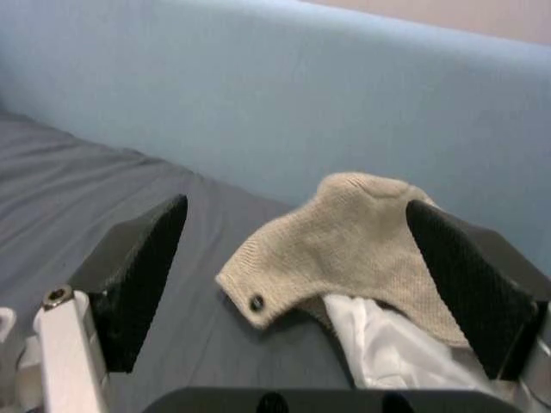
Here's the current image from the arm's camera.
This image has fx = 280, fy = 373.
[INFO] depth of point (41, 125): 0.822 meters
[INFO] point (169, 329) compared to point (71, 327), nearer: Point (71, 327)
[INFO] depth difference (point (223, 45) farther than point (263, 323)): 0.326 meters
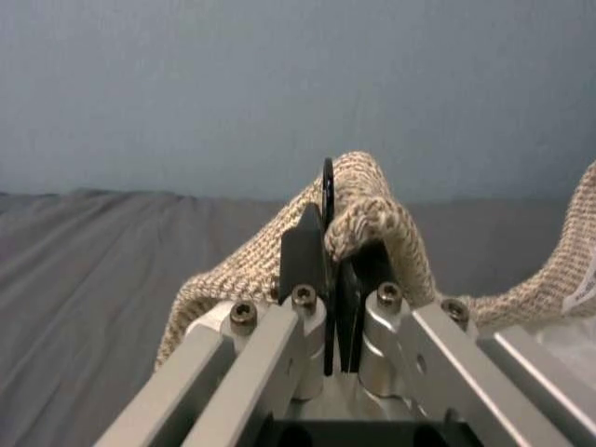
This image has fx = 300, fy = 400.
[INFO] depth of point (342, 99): 0.491 meters
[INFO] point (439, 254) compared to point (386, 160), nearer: Point (439, 254)
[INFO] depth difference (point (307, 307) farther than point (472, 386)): 0.030 meters
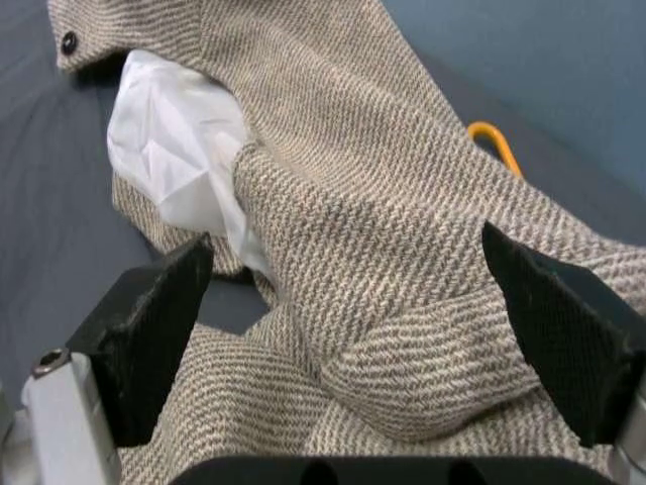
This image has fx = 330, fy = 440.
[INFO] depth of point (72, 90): 0.358 meters
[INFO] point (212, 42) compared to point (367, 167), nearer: Point (367, 167)
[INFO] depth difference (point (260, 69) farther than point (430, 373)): 0.155 meters
